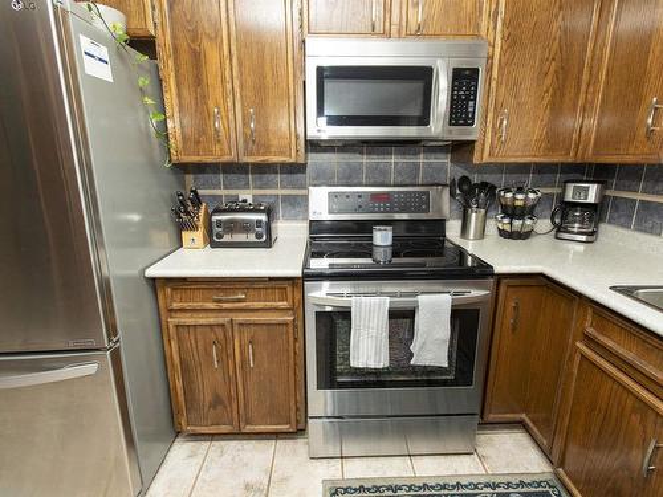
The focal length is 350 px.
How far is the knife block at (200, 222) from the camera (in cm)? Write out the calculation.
Opposite edges: (203, 202), (202, 248)
Real size ≈ 23.1 cm
Apparent size = √((203 - 202)² + (248 - 202)²) = 46 px
Depth = focal length × real size / apparent size = 350 × 23.1 / 46 = 175.8 cm
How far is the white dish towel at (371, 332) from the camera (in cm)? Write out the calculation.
Opposite edges: (369, 296), (369, 369)
Real size ≈ 29.2 cm
Apparent size = 369 - 296 = 73 px
Depth = focal length × real size / apparent size = 350 × 29.2 / 73 = 140.0 cm
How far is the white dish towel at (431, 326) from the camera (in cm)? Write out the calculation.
Opposite edges: (433, 294), (428, 366)
Real size ≈ 29.5 cm
Apparent size = √((433 - 428)² + (366 - 294)²) = 72 px
Depth = focal length × real size / apparent size = 350 × 29.5 / 72 = 143.4 cm
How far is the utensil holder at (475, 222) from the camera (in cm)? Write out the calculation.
Opposite edges: (472, 207), (472, 240)
Real size ≈ 17.9 cm
Apparent size = 240 - 207 = 33 px
Depth = focal length × real size / apparent size = 350 × 17.9 / 33 = 189.8 cm
